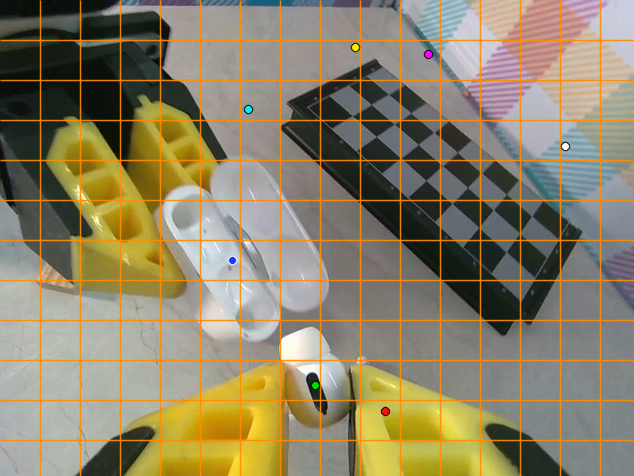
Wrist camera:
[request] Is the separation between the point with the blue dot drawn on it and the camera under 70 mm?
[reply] no
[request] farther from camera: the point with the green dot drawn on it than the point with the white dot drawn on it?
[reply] no
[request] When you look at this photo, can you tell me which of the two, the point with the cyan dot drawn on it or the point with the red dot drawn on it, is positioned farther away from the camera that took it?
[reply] the point with the cyan dot drawn on it
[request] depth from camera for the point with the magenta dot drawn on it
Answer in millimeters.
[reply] 678 mm
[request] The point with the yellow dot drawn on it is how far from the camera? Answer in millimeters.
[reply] 624 mm
